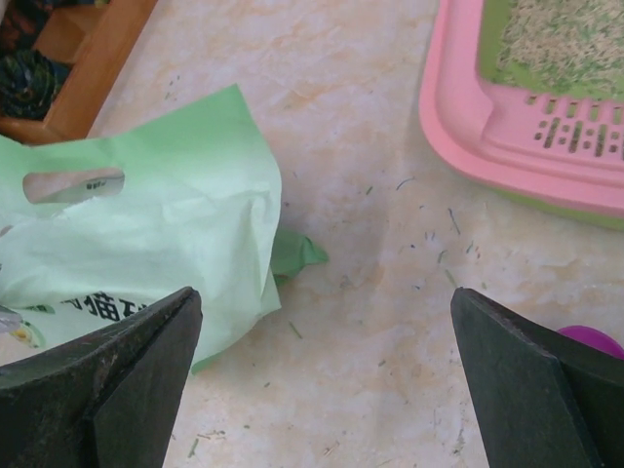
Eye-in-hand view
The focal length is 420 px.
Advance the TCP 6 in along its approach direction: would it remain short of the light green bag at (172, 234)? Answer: no
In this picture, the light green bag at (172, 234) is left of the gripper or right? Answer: Left!
